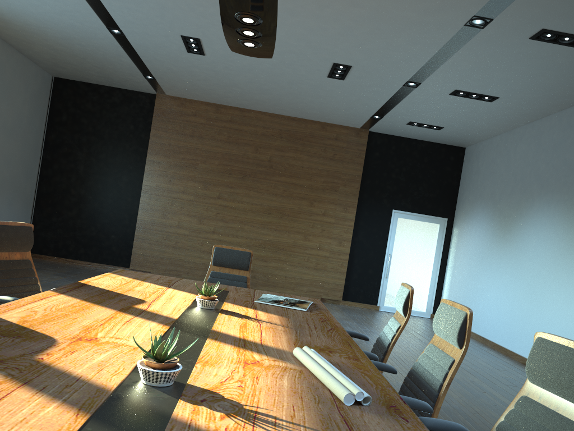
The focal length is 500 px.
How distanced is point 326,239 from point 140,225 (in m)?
3.82

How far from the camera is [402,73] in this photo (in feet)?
22.1

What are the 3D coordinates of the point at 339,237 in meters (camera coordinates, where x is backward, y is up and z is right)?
(-10.37, 0.02, 1.11)

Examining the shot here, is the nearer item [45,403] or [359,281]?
[45,403]

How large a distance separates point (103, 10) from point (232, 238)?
5.07 metres

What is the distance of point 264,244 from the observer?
10.3m

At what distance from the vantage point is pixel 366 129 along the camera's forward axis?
408 inches

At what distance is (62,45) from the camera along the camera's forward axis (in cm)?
788

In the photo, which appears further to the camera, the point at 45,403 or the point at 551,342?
the point at 551,342

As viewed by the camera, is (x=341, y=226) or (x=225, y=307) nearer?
(x=225, y=307)

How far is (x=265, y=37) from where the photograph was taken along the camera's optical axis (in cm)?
311

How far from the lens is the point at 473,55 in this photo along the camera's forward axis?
579cm

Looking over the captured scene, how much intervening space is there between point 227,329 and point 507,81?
555 centimetres

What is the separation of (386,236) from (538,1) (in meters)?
6.45

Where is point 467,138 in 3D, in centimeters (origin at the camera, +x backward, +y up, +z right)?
(-975, 196, 355)

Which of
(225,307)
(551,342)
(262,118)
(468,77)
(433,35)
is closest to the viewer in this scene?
(551,342)

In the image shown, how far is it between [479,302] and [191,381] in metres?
8.11

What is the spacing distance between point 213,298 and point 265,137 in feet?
24.7

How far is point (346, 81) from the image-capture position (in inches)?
293

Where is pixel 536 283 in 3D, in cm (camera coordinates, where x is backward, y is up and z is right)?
(-717, -64, 361)

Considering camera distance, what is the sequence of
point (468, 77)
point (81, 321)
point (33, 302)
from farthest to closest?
point (468, 77) > point (33, 302) > point (81, 321)

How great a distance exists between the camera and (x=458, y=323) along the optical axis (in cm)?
245

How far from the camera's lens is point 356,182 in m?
10.4
